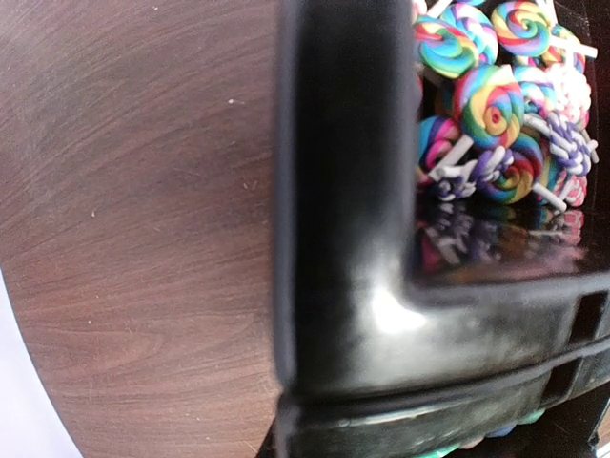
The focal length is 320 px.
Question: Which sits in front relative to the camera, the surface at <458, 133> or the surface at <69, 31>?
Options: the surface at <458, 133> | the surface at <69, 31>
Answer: the surface at <458, 133>

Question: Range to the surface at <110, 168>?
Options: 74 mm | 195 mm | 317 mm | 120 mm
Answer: 195 mm

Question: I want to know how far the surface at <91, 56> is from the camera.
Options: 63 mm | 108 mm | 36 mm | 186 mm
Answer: 186 mm

